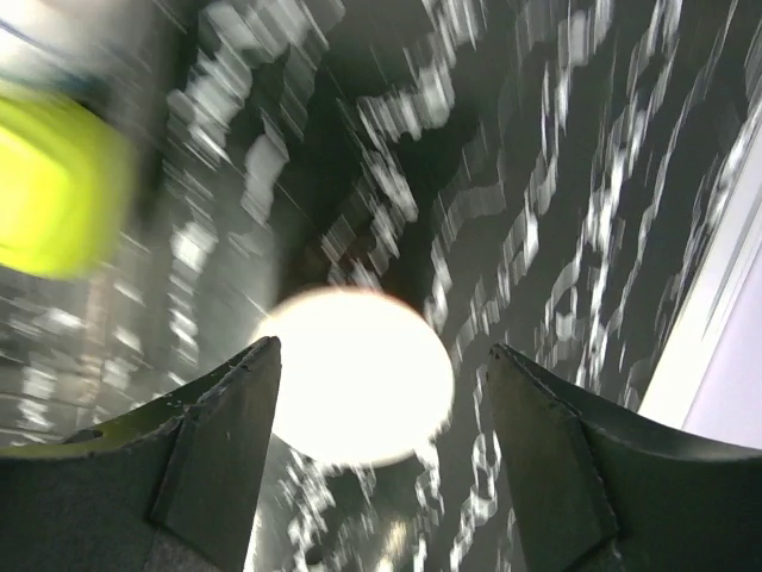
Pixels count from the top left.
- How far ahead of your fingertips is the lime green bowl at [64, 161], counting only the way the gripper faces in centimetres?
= 12
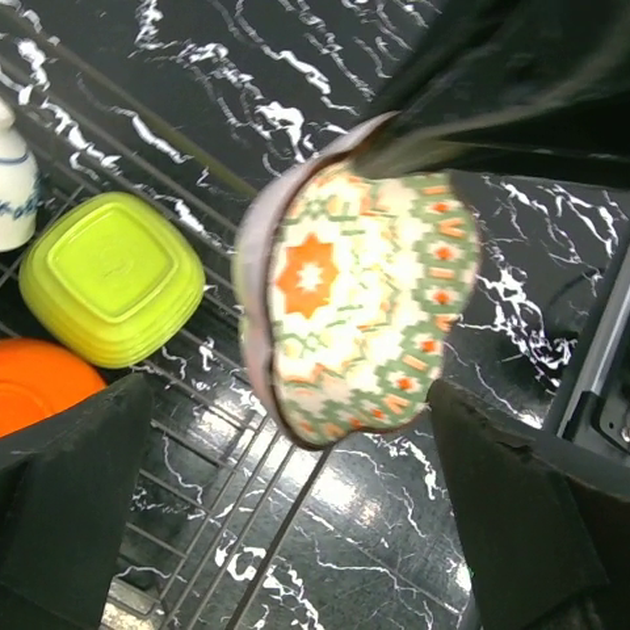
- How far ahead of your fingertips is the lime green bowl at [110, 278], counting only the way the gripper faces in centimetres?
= 12
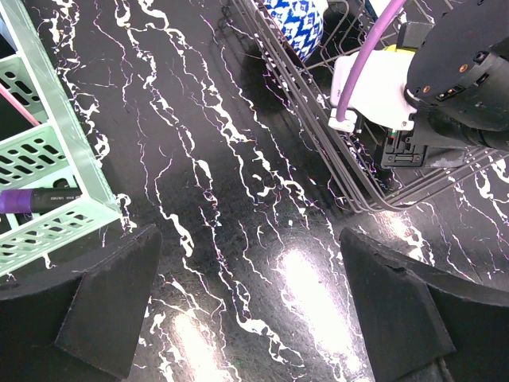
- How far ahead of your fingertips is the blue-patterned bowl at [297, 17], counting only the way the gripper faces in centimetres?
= 27
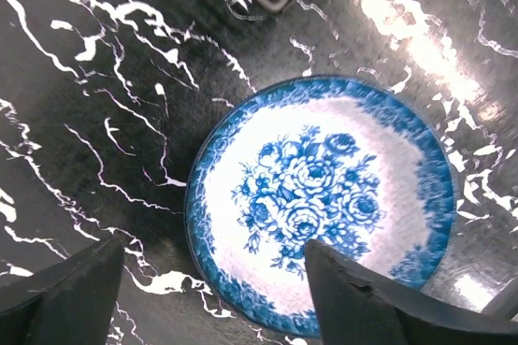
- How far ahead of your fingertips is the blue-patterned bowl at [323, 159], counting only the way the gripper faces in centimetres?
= 6
